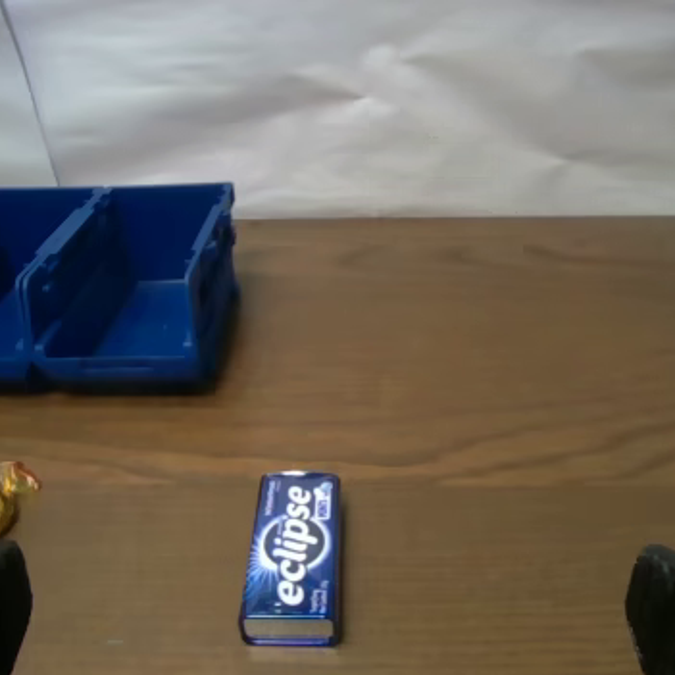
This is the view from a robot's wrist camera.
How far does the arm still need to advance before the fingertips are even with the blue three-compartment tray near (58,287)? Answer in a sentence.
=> In the pointing direction, the distance still to close between the jaws and the blue three-compartment tray near (58,287) is 283 mm.
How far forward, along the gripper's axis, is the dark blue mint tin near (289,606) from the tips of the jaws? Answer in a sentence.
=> In the gripper's forward direction, the gap from the tips to the dark blue mint tin near (289,606) measures 98 mm.
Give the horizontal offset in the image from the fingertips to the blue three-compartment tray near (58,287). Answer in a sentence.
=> Laterally, the blue three-compartment tray near (58,287) lies away from the gripper tips by 176 mm to the left.
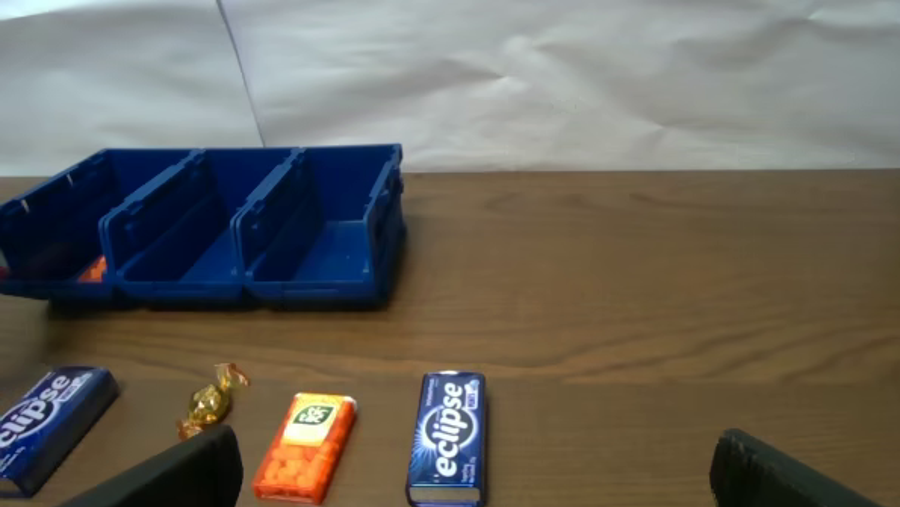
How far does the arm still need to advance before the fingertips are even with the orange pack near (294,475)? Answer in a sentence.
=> In the pointing direction, the distance still to close between the jaws and the orange pack near (294,475) is 105 mm.
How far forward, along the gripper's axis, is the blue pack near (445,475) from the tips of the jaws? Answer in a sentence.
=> In the gripper's forward direction, the gap from the tips to the blue pack near (445,475) measures 99 mm.
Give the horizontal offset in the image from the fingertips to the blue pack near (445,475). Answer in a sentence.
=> Laterally, the blue pack near (445,475) lies away from the gripper tips by 20 mm to the left.
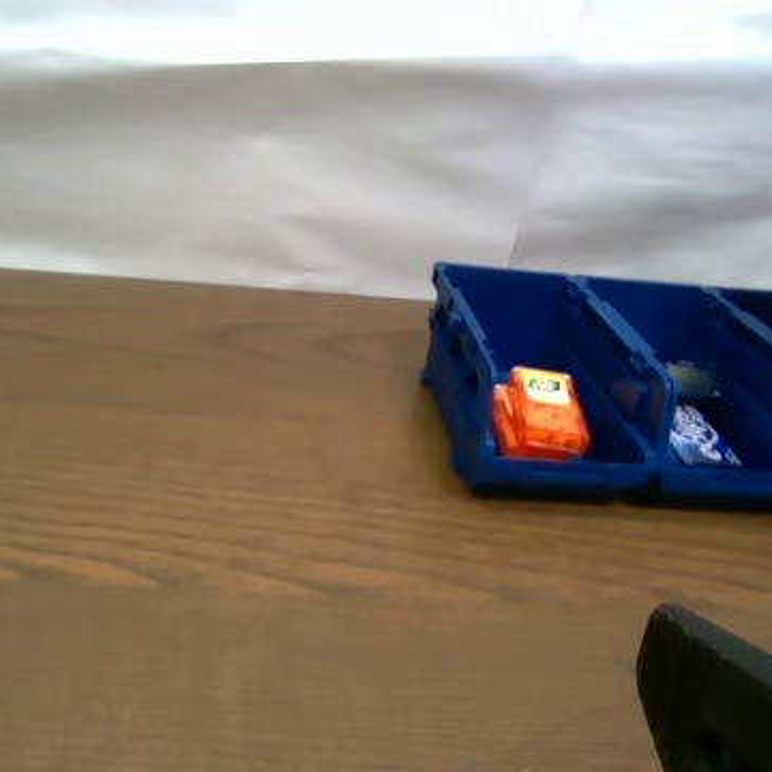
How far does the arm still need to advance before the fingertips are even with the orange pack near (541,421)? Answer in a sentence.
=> In the pointing direction, the distance still to close between the jaws and the orange pack near (541,421) is 277 mm.
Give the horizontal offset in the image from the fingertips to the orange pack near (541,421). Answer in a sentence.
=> Laterally, the orange pack near (541,421) lies away from the gripper tips by 123 mm to the right.
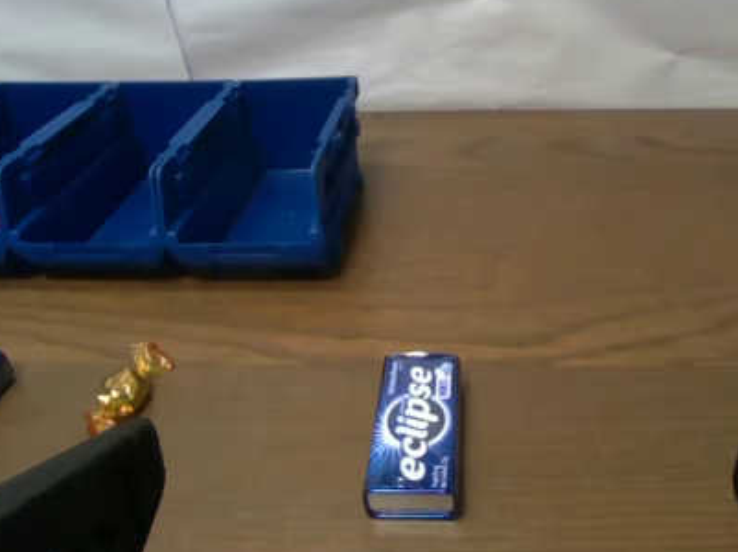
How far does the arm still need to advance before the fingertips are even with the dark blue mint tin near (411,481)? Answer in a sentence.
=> In the pointing direction, the distance still to close between the jaws and the dark blue mint tin near (411,481) is 98 mm.
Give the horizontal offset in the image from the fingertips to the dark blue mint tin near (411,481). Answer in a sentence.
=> Laterally, the dark blue mint tin near (411,481) lies away from the gripper tips by 20 mm to the left.
